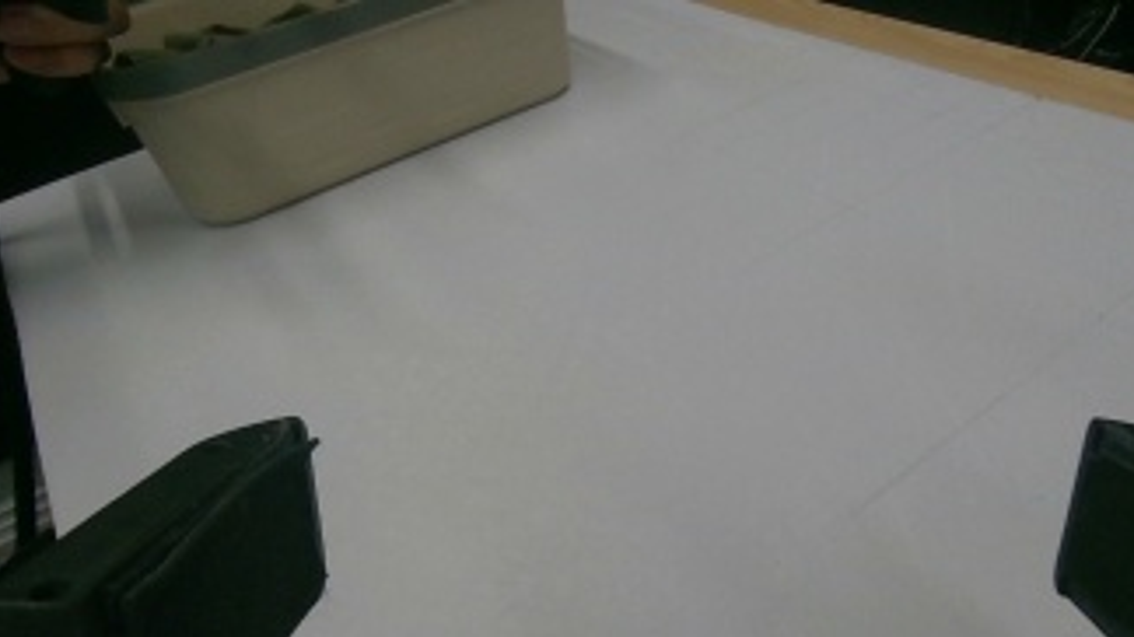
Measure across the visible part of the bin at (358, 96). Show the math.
Actual size ≈ 21.0 cm
Opposite edges: (117, 112), (512, 112)
Size in the image = 512 - 117 = 395 px
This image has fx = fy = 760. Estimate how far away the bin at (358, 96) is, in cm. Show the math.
Depth = focal length · actual size / size in the image = 760 · 21.0 / 395 = 40.4 cm
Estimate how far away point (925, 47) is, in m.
0.518
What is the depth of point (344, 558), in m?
0.247
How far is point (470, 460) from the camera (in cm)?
27.1
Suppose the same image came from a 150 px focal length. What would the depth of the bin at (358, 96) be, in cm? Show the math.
Depth = focal length · actual size / size in the image = 150 · 21.0 / 395 = 8.0 cm
